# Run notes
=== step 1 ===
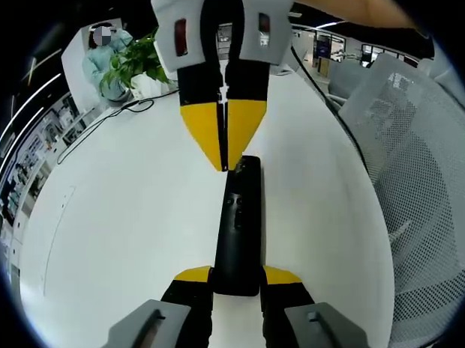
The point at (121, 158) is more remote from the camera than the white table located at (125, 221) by 100 millimetres.
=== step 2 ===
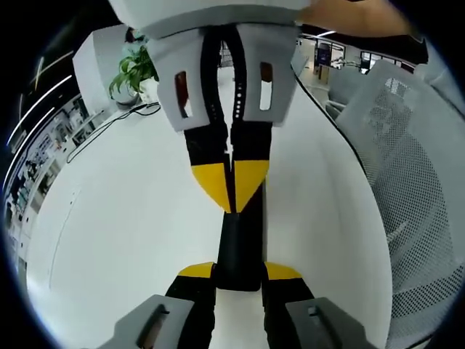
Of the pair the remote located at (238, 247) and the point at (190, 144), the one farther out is the remote located at (238, 247).
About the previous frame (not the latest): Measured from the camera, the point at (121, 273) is 120 millimetres away.
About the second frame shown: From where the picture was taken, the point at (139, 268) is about 125 millimetres away.
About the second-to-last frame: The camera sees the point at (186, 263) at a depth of 130 millimetres.
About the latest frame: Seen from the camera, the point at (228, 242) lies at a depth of 135 millimetres.
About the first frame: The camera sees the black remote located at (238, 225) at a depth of 137 millimetres.
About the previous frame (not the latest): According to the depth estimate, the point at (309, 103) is 330 millimetres from the camera.
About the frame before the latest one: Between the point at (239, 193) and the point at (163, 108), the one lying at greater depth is the point at (163, 108).
